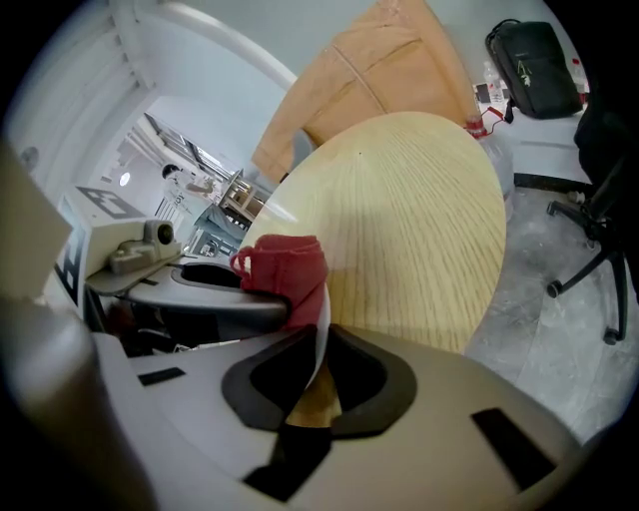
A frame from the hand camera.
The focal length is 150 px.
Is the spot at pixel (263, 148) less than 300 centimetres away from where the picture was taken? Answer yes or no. yes
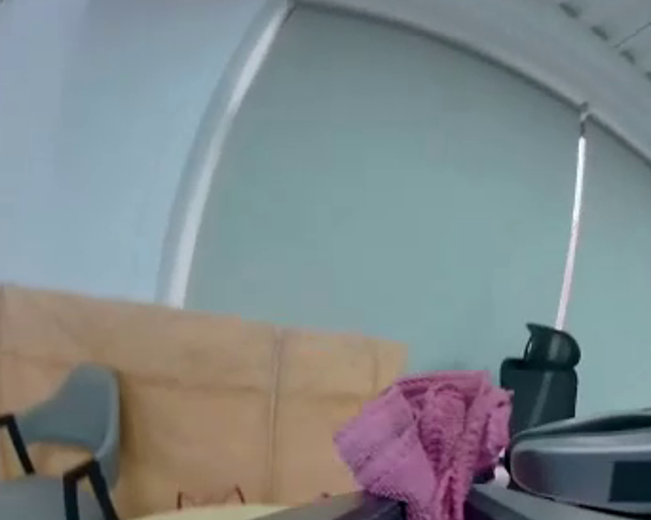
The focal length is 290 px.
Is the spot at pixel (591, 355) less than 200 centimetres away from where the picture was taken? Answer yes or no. yes
